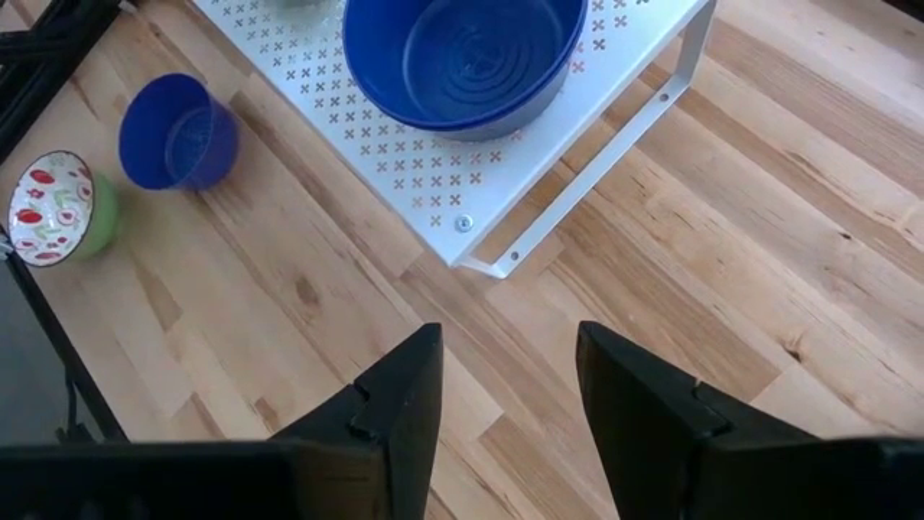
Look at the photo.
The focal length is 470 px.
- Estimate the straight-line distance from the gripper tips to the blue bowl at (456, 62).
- Distance is 19.9 centimeters.
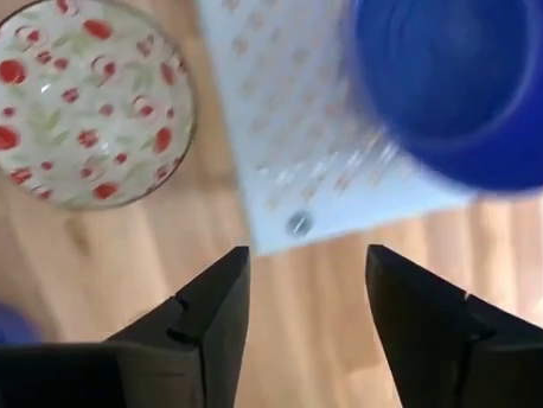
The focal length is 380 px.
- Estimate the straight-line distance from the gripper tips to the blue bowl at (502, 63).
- Distance is 13.3 centimeters.
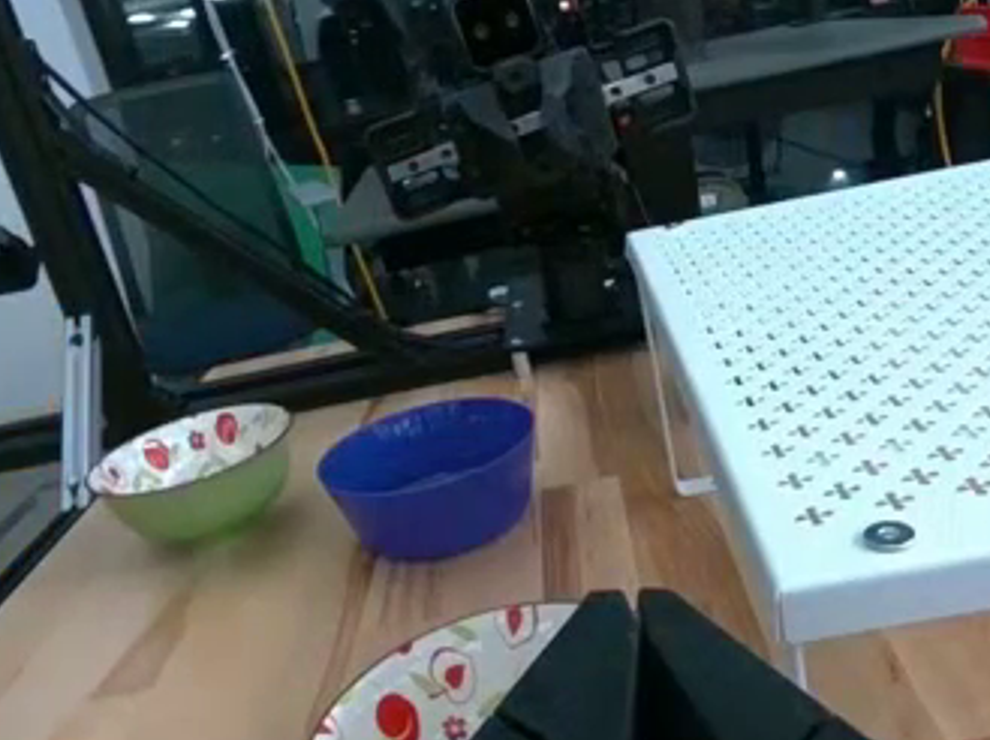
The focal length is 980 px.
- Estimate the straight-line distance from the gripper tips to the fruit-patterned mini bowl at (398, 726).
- Distance is 22.7 centimeters.
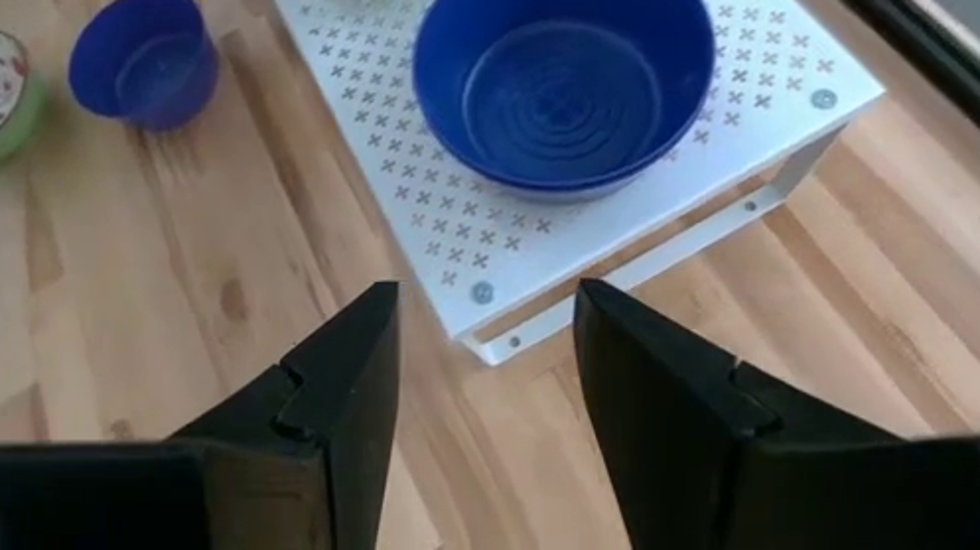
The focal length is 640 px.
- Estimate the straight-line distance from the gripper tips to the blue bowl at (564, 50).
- Distance is 21.4 centimeters.
